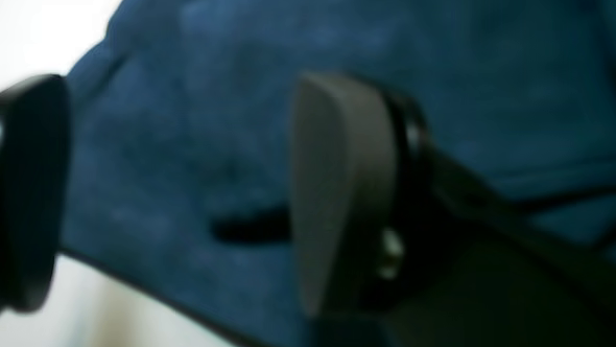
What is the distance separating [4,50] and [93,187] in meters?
0.052

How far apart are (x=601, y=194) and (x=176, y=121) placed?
0.100 metres

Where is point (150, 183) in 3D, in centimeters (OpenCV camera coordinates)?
(-4.0, 0.3, 13.9)

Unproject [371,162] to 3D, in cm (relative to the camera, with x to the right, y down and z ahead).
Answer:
(0.8, -0.2, 8.4)

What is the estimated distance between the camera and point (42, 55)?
149 mm

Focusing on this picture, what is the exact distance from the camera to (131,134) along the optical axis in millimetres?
138

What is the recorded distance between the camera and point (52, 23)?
0.153 meters

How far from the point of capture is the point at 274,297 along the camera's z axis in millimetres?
140

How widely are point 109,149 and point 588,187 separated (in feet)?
0.370

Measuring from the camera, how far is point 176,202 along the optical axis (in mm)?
140

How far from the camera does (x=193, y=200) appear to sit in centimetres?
14.0

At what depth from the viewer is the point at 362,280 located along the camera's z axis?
0.091 meters

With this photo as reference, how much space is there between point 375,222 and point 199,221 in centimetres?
6.6

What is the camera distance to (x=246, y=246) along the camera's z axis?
14.2cm

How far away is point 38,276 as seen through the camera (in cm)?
9.0

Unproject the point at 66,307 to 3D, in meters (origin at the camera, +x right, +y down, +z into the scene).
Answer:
(-0.058, 0.033, 0.131)
